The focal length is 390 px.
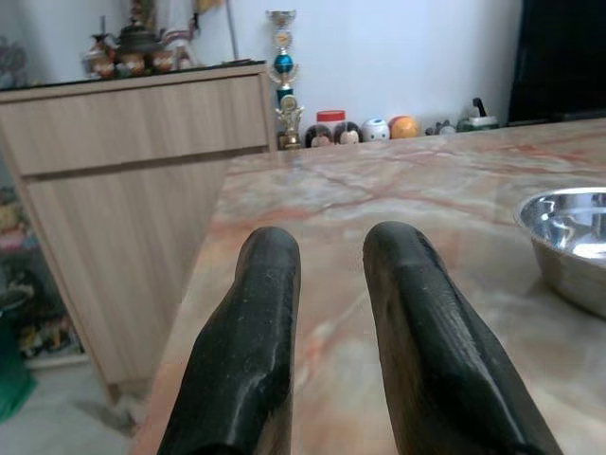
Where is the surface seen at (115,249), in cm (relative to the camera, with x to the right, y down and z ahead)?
(-47.5, 5.7, 95.5)

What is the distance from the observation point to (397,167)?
595 mm

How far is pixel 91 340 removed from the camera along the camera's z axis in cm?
106.4

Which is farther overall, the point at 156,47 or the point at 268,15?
the point at 268,15

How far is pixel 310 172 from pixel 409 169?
0.153 metres

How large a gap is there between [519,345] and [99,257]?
97.9 cm

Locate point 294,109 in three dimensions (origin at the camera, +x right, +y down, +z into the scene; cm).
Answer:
(-3.7, -40.6, 132.8)

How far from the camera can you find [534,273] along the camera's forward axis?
28.3 centimetres

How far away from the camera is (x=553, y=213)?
295 mm

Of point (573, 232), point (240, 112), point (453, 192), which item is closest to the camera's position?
point (573, 232)

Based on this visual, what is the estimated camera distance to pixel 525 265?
0.294 meters

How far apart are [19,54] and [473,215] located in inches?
57.81

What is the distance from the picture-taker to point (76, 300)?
39.61 inches

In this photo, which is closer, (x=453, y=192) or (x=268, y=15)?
(x=453, y=192)

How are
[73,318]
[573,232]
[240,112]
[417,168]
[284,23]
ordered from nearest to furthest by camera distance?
[573,232], [417,168], [240,112], [73,318], [284,23]

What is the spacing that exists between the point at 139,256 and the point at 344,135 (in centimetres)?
79.2

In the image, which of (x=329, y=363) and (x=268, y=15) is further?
(x=268, y=15)

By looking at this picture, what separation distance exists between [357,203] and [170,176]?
578 millimetres

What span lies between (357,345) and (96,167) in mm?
840

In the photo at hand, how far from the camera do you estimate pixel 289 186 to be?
557mm

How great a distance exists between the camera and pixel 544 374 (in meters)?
0.197

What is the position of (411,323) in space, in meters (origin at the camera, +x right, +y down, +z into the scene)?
(0.018, 0.017, 0.066)

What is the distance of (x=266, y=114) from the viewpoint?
855 millimetres
